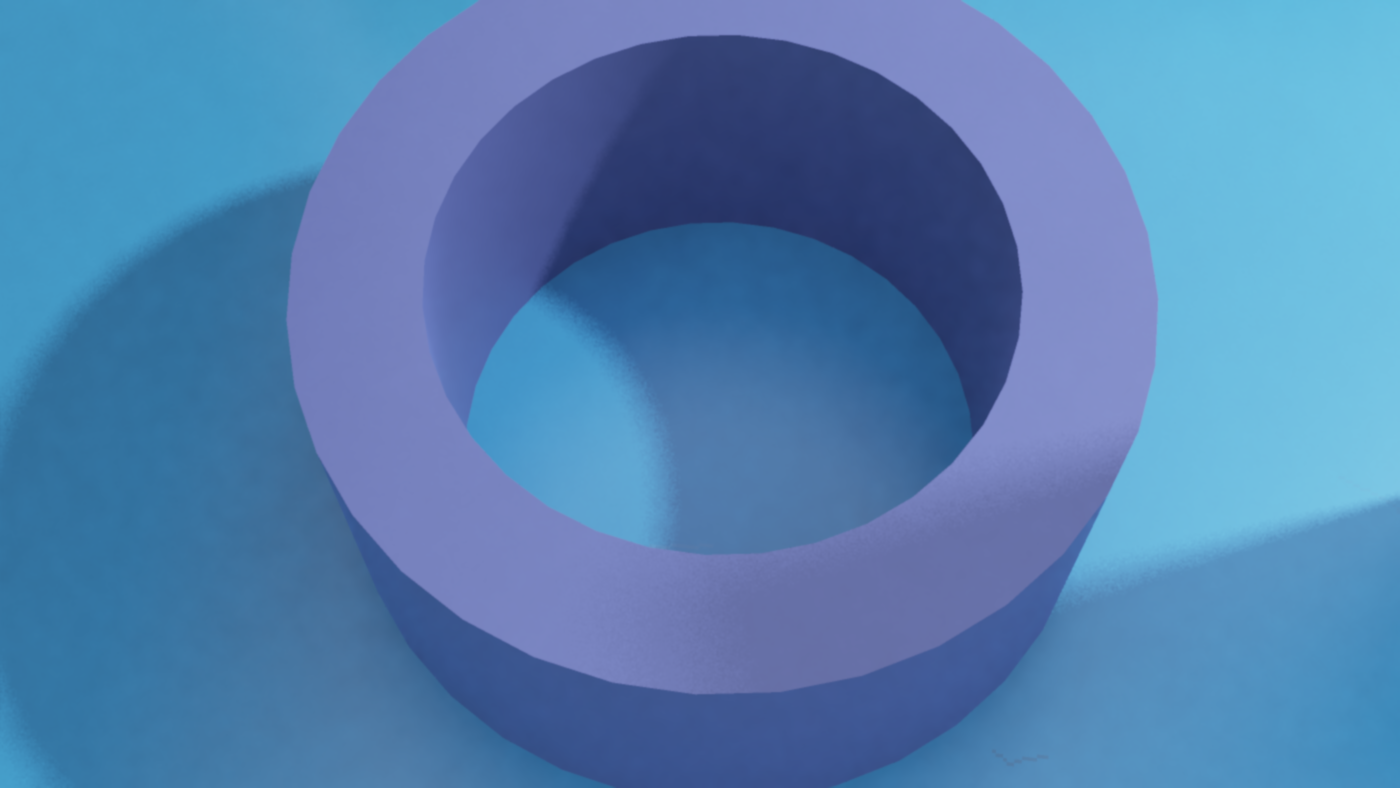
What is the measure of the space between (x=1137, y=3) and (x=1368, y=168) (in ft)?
0.156

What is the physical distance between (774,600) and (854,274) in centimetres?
8.8

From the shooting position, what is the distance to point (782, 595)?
0.714ft

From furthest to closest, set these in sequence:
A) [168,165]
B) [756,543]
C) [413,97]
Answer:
[168,165] → [756,543] → [413,97]

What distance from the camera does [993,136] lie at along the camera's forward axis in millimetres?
246

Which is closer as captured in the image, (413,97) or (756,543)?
(413,97)

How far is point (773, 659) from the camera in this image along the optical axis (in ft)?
0.702

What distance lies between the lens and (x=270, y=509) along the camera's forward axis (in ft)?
0.901

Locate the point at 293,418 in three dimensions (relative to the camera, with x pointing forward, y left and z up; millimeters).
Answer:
(281, 61, -4)

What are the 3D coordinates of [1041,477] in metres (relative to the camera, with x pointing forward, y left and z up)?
(0.224, -0.041, -0.010)

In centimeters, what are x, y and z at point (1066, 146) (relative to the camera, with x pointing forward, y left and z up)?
(24.6, -4.8, 3.3)

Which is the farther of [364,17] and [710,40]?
[364,17]

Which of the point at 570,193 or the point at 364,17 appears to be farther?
the point at 364,17

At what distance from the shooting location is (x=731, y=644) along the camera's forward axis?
21.5 cm

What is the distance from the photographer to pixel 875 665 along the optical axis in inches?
8.41

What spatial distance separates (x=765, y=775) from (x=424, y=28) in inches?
5.61

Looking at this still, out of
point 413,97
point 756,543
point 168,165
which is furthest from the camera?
point 168,165

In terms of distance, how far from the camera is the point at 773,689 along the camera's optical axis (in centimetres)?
21.2

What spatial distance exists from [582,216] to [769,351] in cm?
3.5

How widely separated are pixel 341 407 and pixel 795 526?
0.075m

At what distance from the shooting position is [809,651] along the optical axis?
0.214 m

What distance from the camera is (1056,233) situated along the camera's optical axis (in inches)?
9.43

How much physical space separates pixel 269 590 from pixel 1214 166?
162 millimetres
